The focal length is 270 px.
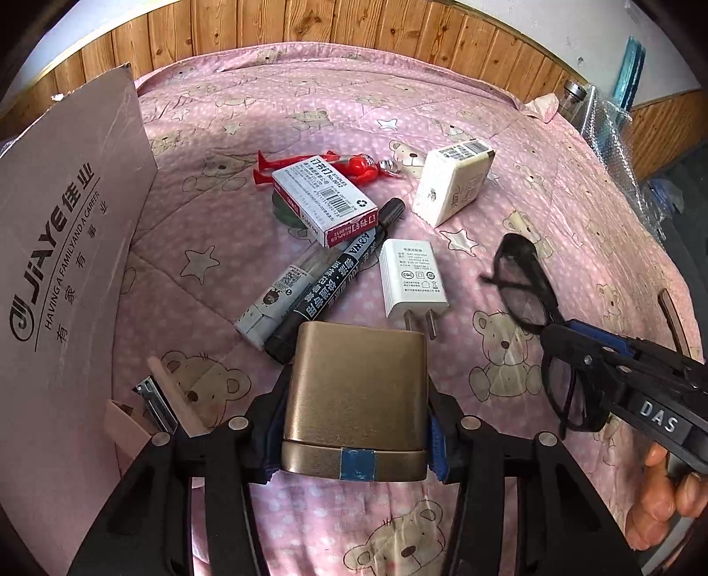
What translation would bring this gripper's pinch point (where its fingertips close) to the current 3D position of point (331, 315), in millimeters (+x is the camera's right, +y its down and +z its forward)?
(-12, -27, 13)

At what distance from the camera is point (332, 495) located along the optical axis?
9.9cm

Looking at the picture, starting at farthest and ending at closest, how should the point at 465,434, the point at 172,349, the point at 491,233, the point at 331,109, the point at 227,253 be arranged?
the point at 331,109, the point at 491,233, the point at 227,253, the point at 172,349, the point at 465,434

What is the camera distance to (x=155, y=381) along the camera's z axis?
95 millimetres

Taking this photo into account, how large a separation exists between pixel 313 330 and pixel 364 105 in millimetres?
329

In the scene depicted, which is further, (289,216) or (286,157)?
(286,157)

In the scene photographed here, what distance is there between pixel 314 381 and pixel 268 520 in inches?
3.06

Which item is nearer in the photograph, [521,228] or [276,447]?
[276,447]

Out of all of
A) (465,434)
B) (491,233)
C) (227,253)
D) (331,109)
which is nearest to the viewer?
(465,434)

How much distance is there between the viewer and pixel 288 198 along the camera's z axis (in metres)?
0.16

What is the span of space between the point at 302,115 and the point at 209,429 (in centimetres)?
31.2

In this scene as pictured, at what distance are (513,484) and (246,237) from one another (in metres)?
0.22

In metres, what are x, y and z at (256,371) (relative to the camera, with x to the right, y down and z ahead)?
(-0.048, 0.034, 0.124)

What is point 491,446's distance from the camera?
6.4 cm

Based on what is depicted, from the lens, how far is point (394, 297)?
0.440 ft

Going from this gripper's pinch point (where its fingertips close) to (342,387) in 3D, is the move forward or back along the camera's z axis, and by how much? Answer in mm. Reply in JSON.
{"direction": "back", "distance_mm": 48}

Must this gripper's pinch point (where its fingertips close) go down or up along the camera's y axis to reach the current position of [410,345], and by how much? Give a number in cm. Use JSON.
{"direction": "up", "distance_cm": 2.0}

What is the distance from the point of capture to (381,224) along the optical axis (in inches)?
6.54

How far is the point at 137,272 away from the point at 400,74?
0.57 meters

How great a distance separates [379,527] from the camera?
0.09 meters

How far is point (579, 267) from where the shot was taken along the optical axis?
0.661 feet

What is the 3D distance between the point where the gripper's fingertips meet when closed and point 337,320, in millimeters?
29

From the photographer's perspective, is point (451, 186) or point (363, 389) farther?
point (451, 186)

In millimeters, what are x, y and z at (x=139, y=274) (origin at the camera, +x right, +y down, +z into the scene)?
(-142, -17, 138)

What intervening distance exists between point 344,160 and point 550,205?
0.24 metres

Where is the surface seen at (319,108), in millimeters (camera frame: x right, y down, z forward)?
(-43, -234, 270)

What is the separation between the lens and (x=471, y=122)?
1.080ft
